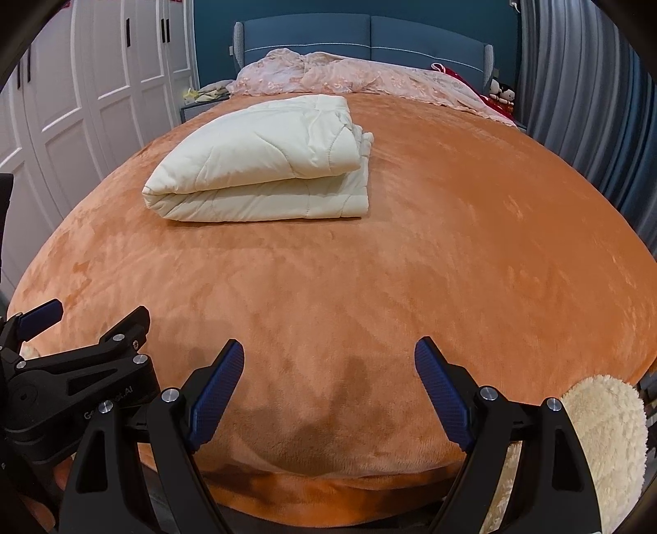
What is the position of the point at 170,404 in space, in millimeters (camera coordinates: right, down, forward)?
(-51, 41, 62)

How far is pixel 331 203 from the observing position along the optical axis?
10.08 inches

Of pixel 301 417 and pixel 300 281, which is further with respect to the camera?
pixel 300 281

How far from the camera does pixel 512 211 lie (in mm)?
300

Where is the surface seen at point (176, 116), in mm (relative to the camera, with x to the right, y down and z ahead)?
(-1106, -1153, 1319)

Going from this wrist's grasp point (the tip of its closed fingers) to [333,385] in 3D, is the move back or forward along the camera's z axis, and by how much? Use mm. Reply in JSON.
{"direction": "forward", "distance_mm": 23}

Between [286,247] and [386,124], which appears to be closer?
[286,247]

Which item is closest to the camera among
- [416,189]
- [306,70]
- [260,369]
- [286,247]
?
[260,369]

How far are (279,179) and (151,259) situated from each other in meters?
0.165

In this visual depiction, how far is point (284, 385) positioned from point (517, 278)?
0.790 feet

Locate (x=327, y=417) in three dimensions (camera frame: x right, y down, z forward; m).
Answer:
(-0.001, 0.086, 0.137)

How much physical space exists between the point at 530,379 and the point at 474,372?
5.7 cm

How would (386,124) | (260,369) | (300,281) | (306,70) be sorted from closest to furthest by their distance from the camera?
(260,369), (300,281), (386,124), (306,70)

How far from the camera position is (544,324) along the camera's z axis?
172 millimetres

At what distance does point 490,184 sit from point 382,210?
0.248 meters

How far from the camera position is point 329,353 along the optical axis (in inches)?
6.57

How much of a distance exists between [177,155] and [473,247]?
0.341m

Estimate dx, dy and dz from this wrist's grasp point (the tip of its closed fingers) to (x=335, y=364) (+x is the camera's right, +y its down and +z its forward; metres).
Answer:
(0.003, 0.023, 0.032)

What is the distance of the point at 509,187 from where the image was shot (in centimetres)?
36.2

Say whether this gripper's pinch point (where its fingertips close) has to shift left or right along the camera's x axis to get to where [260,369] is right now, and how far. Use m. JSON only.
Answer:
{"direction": "left", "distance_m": 0.047}

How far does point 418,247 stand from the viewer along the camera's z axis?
0.238 meters

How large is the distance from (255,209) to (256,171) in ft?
0.152

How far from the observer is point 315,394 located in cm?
14.7

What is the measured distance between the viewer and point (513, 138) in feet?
2.442

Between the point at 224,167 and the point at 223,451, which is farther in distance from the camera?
the point at 224,167

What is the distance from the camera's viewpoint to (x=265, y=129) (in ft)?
0.707

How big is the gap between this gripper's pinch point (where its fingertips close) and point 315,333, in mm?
49
